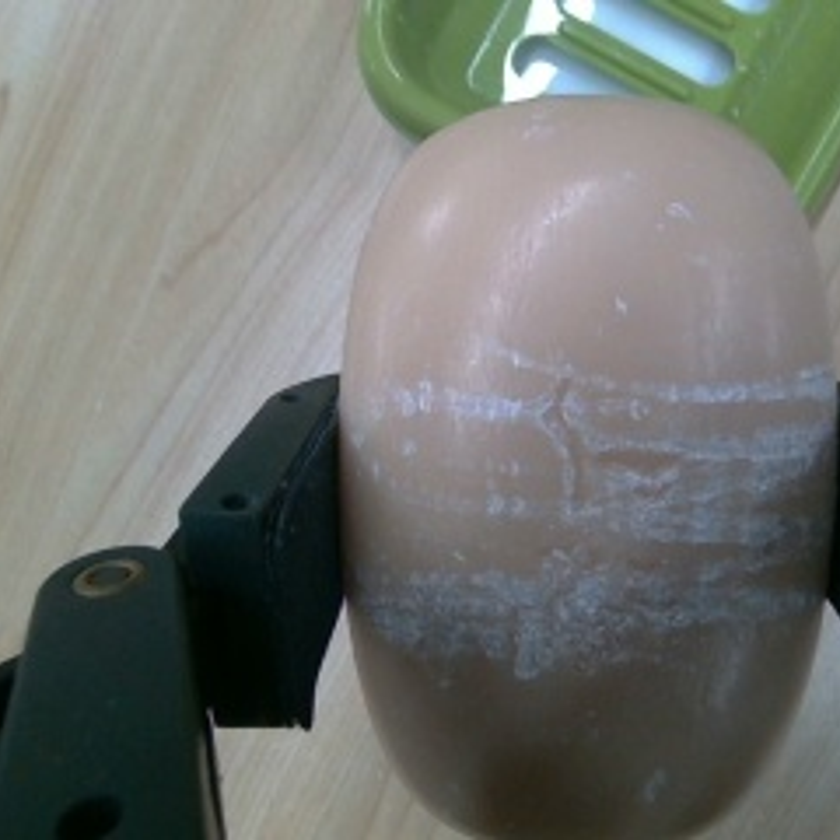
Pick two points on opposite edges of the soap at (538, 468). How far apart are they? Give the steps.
Actual span ≈ 5.1 cm
Edge pixels: (341, 468), (834, 468)
Apparent span = 834 − 341 = 493 px
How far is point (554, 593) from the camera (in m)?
0.073
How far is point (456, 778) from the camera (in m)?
0.080
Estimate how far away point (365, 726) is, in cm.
19.1
